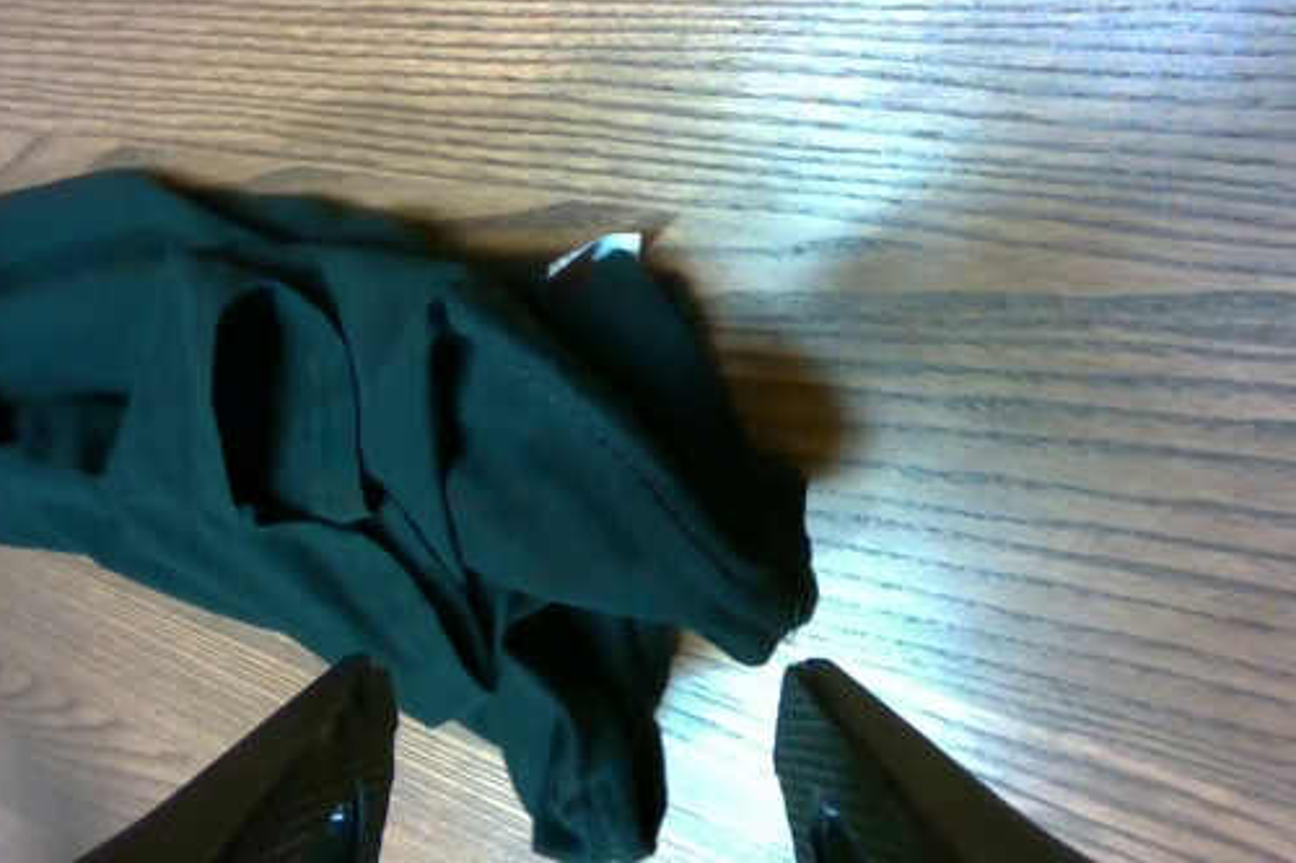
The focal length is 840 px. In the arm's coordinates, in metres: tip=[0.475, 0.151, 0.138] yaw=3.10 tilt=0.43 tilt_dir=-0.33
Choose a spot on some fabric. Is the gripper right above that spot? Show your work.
Fabric: pixel (392, 444)
Where the gripper would land: (807, 374)
Offset right in the picture ≈ -0.094 m
Offset up in the picture ≈ -0.017 m
Picture right, in the arm's axes = (cos(yaw), sin(yaw)) = (cos(3.10), sin(3.10)) = (-0.999, 0.042)
Picture up, in the arm's axes = (-sin(yaw), cos(yaw)) = (-0.042, -0.999)
Move = offset right × picture right + offset up × picture up = -0.094 × (-0.999, 0.042) + (-0.017) × (-0.042, -0.999) = (0.095, 0.013) m
Goal = tip + move = (0.475, 0.151) + (0.095, 0.013) = (0.570, 0.164) m
Length of the move = √(0.095² + 0.013²) = 0.096 m
Lined up (within 0.02 m)? 0.096 ≥ 0.02, so no
